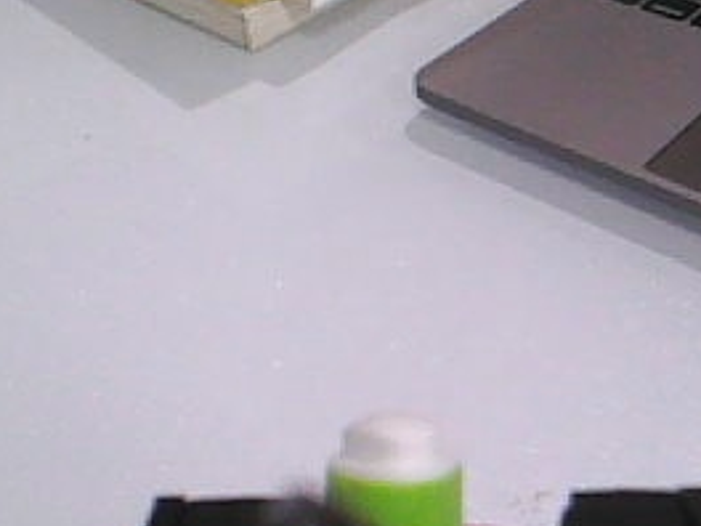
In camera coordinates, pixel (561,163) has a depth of 39.6 centimeters.
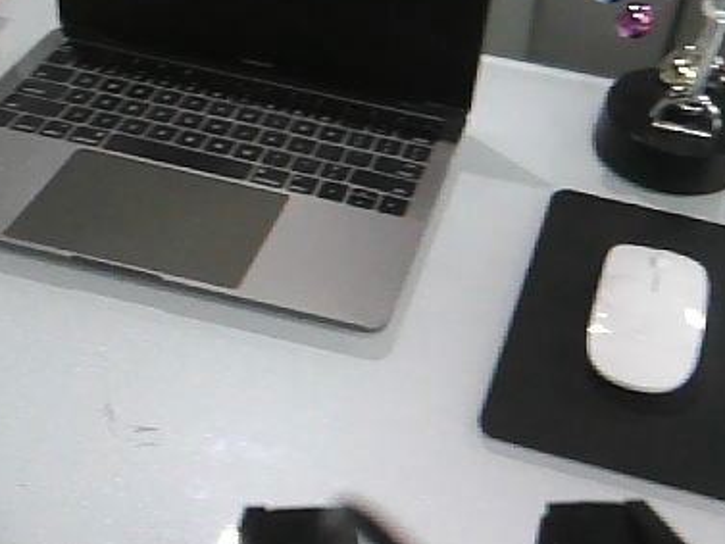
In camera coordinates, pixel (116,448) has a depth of 45.4 centimeters.
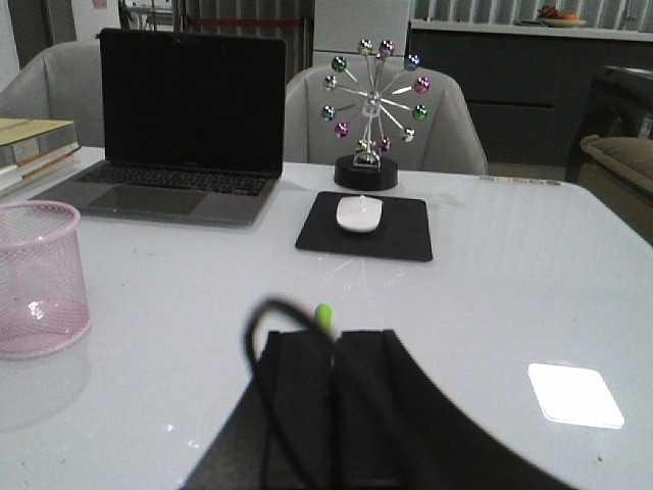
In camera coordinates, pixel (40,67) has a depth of 117.0 centimeters.
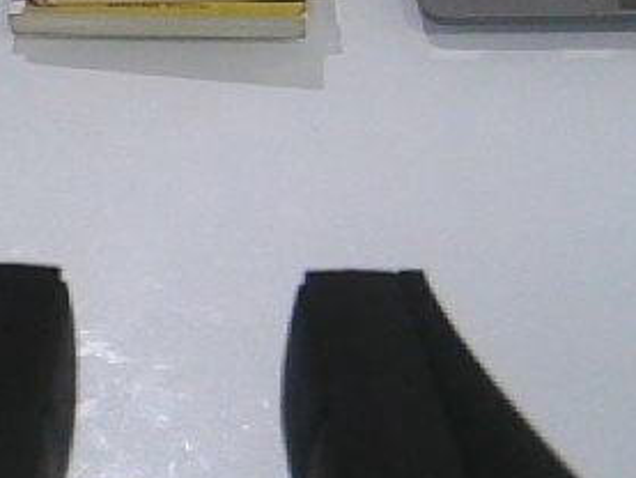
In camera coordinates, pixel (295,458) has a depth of 11.1 centimeters.
